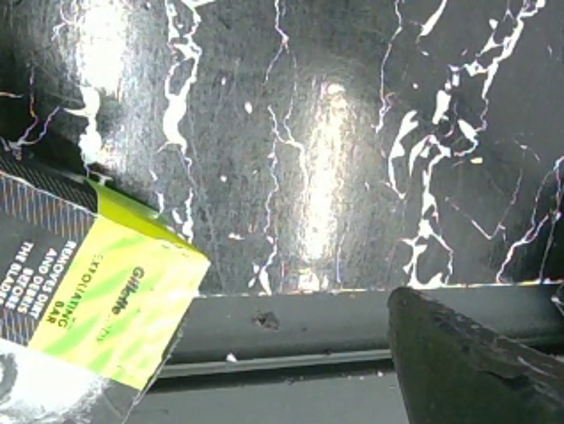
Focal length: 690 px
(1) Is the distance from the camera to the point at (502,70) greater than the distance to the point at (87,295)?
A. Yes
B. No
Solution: A
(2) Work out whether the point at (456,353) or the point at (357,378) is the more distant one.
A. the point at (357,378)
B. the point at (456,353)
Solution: A
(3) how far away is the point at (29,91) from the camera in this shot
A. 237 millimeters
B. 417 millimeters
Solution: A
